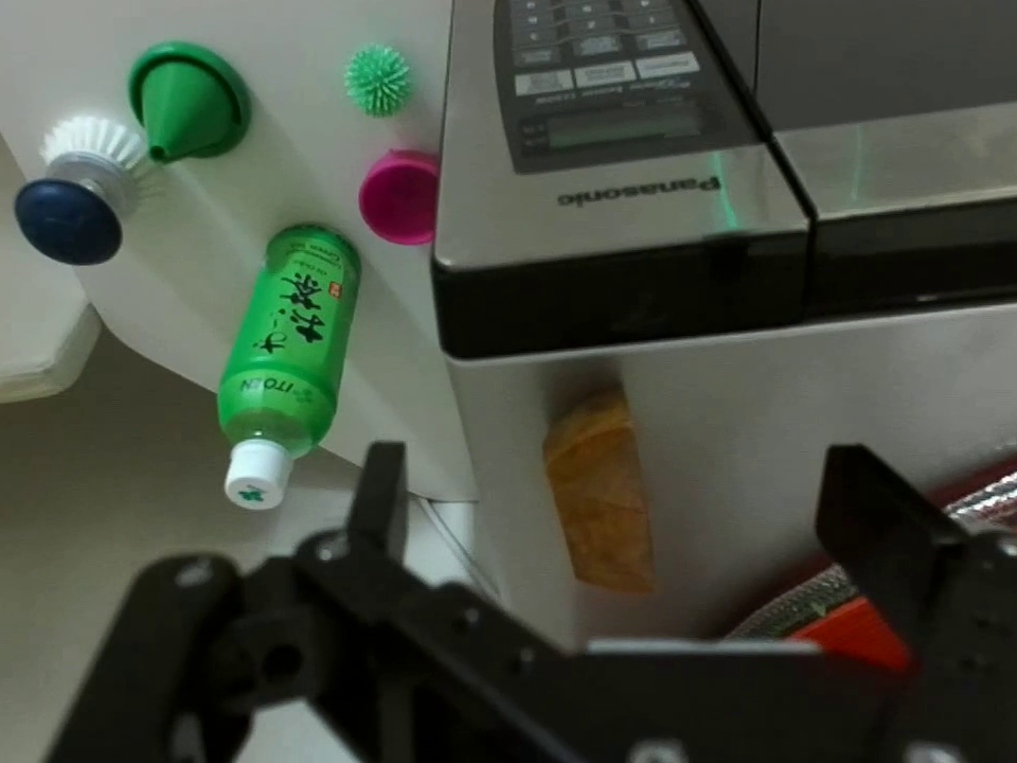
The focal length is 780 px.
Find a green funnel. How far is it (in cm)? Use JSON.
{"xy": [189, 93], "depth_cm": 44.1}
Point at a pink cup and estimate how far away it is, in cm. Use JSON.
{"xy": [396, 199], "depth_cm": 48.5}
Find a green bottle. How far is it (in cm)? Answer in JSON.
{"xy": [283, 369], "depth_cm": 43.6}
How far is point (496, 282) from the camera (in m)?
0.188
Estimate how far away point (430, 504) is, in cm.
75.8
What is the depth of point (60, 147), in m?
0.481
